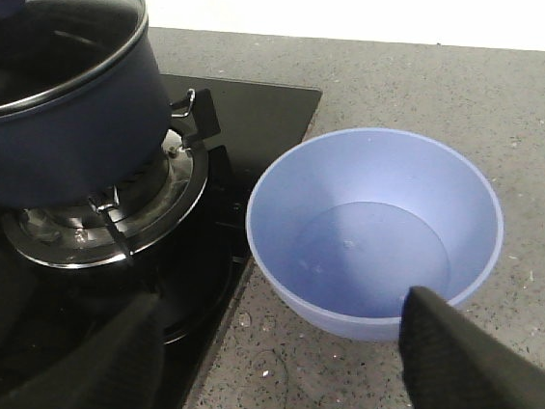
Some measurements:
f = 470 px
1. How distant is the grey counter at (514, 100) from the light blue bowl at (375, 231), in millimetres? Number only.
208
2. Please report the distance between the lens and the spot at pixel (531, 295). Answer in millimetres. Number only.
308
3. Is the grey counter at (514, 100) further away from the camera than the light blue bowl at (375, 231)?
Yes
